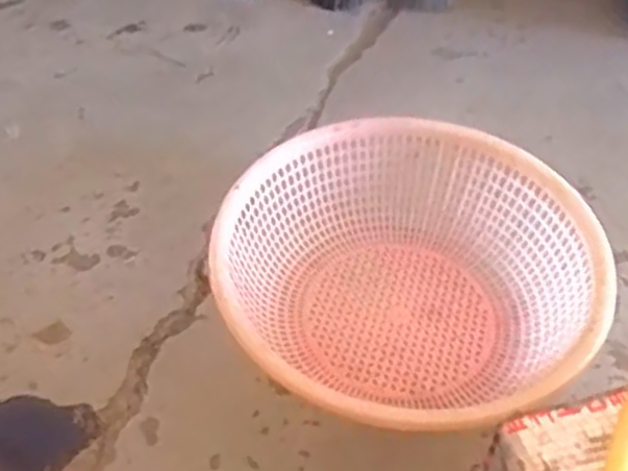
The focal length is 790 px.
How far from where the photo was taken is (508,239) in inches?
37.34

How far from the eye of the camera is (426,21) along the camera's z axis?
1288 mm

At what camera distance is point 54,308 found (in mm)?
914

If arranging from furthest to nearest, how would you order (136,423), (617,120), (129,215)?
(617,120) > (129,215) > (136,423)

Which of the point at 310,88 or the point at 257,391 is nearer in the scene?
the point at 257,391

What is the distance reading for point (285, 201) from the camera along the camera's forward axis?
37.08 inches

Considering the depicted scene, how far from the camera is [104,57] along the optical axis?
1.232 meters

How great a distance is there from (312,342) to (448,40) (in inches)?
23.54

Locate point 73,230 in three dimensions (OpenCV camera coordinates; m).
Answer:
(-0.304, -0.006, 0.991)

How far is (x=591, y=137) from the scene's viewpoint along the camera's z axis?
1.140m

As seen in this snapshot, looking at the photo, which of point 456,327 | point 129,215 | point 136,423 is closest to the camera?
point 136,423

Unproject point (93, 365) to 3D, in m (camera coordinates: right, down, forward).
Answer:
(-0.243, 0.143, 0.862)

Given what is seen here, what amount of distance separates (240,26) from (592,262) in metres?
0.704

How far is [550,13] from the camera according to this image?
4.346 ft

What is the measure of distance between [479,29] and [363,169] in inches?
17.44

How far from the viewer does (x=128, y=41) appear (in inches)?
49.29

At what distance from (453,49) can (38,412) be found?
99.4cm

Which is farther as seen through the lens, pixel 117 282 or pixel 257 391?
pixel 117 282

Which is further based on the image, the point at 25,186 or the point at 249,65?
the point at 249,65

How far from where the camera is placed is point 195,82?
1.191 m

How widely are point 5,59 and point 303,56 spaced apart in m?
0.453

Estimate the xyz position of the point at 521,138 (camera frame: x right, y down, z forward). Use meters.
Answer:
(0.291, -0.137, 1.119)

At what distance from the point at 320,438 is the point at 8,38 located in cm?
81.2
